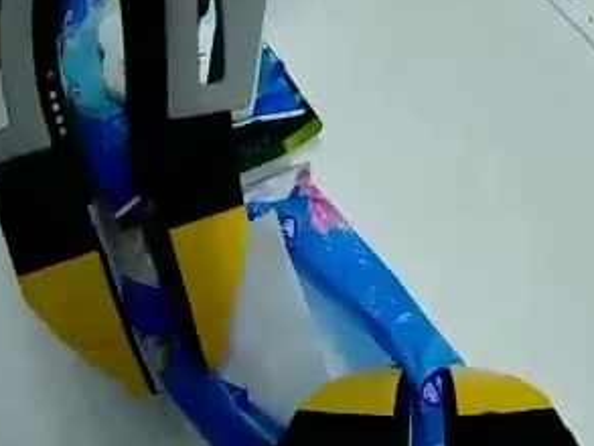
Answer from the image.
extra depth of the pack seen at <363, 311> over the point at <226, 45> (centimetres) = 5
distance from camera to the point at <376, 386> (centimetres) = 10
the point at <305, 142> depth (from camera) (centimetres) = 22
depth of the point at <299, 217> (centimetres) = 16
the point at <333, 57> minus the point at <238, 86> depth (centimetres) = 15
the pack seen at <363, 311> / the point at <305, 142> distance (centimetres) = 11
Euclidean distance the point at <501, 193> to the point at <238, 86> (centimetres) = 16
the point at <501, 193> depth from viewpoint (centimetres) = 20
